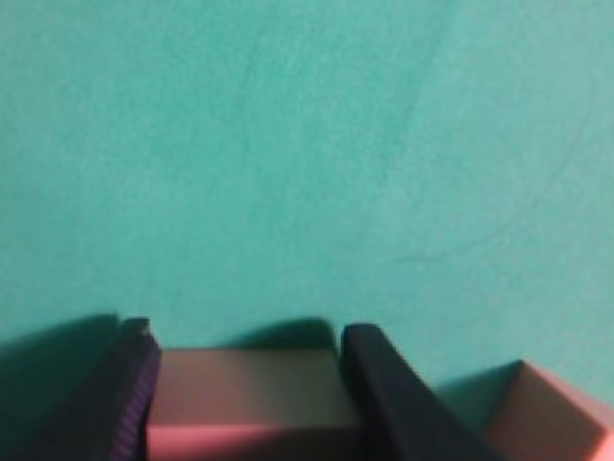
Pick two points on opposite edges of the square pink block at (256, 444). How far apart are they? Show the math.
True size ~ 2.9 cm
Endpoints: (148, 444), (358, 444)
Size in the image = 358 - 148 = 210 px
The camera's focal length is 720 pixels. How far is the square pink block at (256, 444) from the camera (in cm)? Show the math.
Depth = focal length * true size / size in the image = 720 * 2.9 / 210 = 9.9 cm
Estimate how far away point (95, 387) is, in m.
0.093
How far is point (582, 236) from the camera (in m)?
0.129
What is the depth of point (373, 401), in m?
0.097
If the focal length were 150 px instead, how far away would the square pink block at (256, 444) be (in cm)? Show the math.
Depth = focal length * true size / size in the image = 150 * 2.9 / 210 = 2.1 cm
